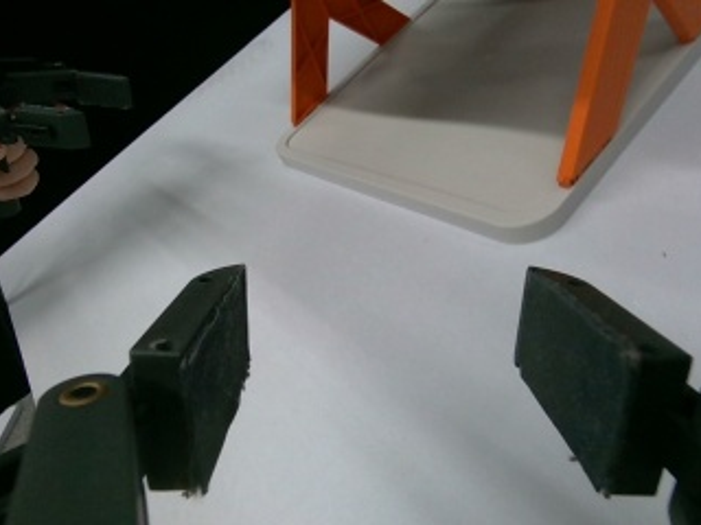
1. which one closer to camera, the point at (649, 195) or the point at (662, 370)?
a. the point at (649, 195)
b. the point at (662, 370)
b.
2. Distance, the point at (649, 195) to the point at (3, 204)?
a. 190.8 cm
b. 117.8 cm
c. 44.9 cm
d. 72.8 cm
c.
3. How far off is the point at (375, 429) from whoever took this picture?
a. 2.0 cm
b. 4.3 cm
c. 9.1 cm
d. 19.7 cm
d.
